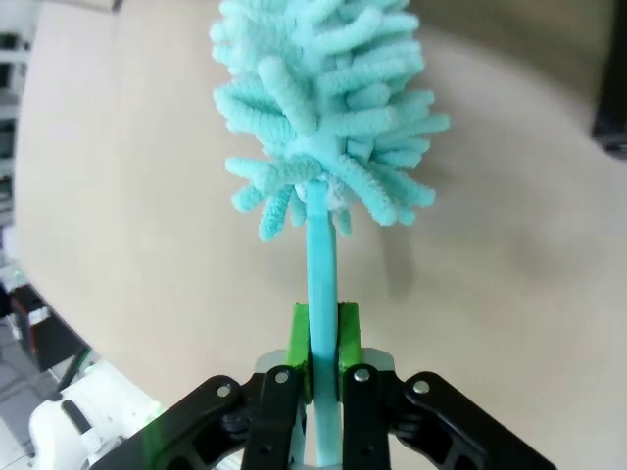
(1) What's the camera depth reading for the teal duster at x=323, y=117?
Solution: Approximately 3.8 inches.
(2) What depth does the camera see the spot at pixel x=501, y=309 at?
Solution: Approximately 7.7 inches.
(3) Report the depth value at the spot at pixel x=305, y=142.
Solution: Approximately 3.9 inches.
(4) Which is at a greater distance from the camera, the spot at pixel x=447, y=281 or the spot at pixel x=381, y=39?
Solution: The spot at pixel x=447, y=281.
